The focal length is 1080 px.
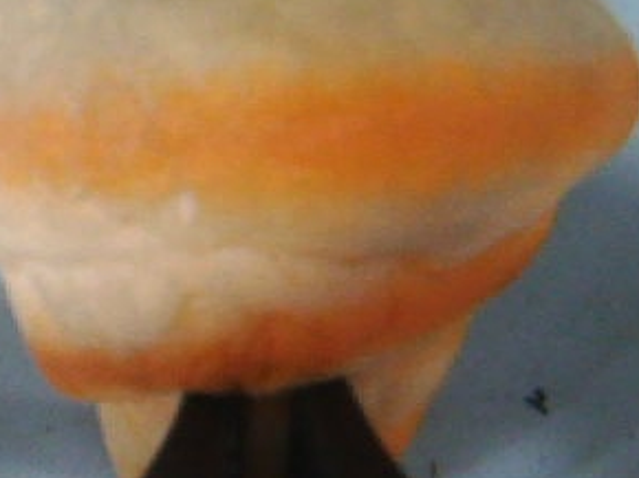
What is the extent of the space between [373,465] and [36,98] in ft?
0.16

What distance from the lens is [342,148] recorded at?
110 mm

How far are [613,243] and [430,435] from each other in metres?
0.04

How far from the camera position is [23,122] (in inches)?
4.27

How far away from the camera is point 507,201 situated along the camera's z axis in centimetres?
12.6

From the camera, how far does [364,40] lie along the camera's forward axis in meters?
0.11

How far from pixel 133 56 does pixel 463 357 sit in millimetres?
78

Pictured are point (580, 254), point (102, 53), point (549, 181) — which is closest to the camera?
point (102, 53)

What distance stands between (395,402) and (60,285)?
4.7 cm

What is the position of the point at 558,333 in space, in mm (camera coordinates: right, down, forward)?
(36, 14, 166)

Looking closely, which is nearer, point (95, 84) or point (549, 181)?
point (95, 84)

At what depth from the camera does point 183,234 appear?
0.11 m

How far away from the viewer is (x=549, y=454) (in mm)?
162

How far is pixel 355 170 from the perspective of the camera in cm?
11.1

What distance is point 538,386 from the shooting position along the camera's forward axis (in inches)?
6.48

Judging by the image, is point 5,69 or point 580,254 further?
point 580,254

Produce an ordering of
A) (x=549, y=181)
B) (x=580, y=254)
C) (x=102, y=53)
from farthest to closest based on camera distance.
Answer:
(x=580, y=254) → (x=549, y=181) → (x=102, y=53)

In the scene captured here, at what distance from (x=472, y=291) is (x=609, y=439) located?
0.04 meters

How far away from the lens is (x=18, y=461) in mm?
148

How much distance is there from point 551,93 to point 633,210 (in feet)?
0.16

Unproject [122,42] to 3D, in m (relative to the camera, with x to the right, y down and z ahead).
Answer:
(-0.020, -0.020, 0.107)

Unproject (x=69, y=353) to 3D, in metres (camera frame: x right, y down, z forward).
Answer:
(-0.028, 0.013, 0.122)
